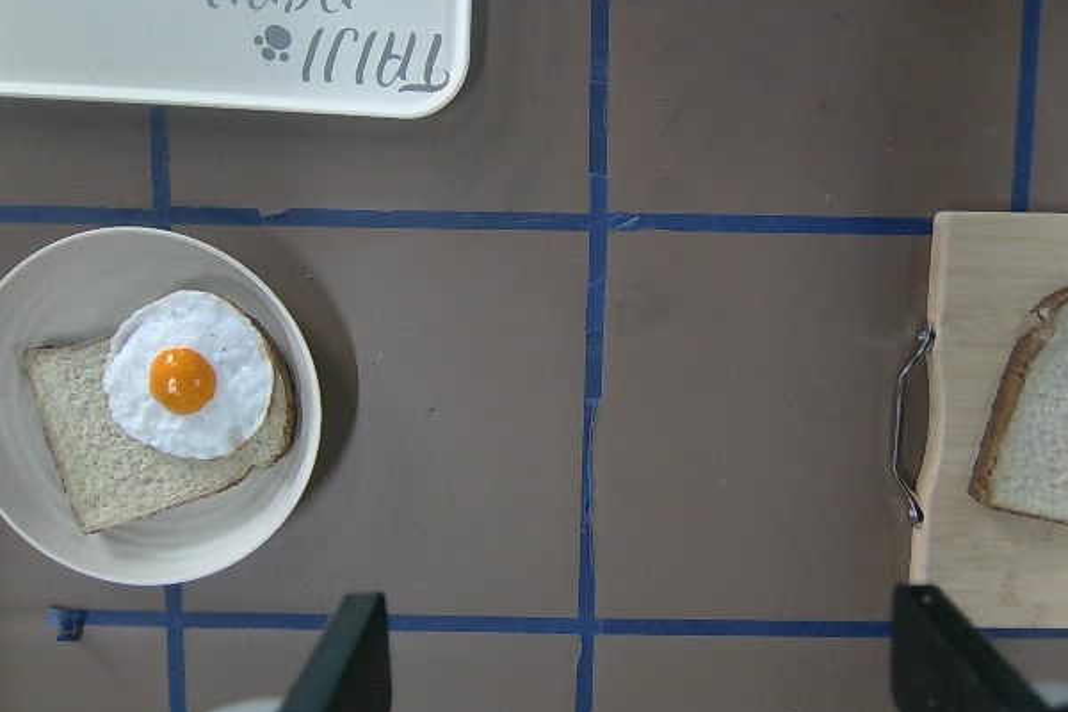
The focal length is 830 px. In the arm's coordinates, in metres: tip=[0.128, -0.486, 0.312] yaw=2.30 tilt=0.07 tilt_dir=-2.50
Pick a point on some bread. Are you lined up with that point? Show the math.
Bread: at (1058, 460)
Where the gripper would land: (593, 383)
Gap right in the picture ≈ 0.261 m
Gap up in the picture ≈ -0.048 m
Picture right, in the arm's axes = (cos(yaw), sin(yaw)) = (cos(2.30), sin(2.30)) = (-0.666, 0.746)
Picture up, in the arm's axes = (-sin(yaw), cos(yaw)) = (-0.746, -0.666)
Move = gap right * picture right + gap up * picture up = 0.261 * (-0.666, 0.746) + (-0.048) * (-0.746, -0.666) = (-0.138, 0.227) m
New position = tip + move = (0.128, -0.486) + (-0.138, 0.227) = (-0.010, -0.259) m
Distance to move = sqrt((-0.138)^2 + 0.227^2) = 0.266 m
Lined up (within 0.02 m)? 0.266 >= 0.02, so no
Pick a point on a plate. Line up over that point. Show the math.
Plate: at (80, 285)
Where the gripper would land: (593, 383)
Gap right in the picture ≈ -0.281 m
Gap up in the picture ≈ 0.064 m
Picture right, in the arm's axes = (cos(yaw), sin(yaw)) = (cos(2.30), sin(2.30)) = (-0.666, 0.746)
Picture up, in the arm's axes = (-sin(yaw), cos(yaw)) = (-0.746, -0.666)
Move = gap right * picture right + gap up * picture up = -0.281 * (-0.666, 0.746) + 0.064 * (-0.746, -0.666) = (0.139, -0.252) m
New position = tip + move = (0.128, -0.486) + (0.139, -0.252) = (0.267, -0.738) m
Distance to move = sqrt(0.139^2 + (-0.252)^2) = 0.288 m
Lined up before moving (within 0.02 m)? 0.288 >= 0.02, so no
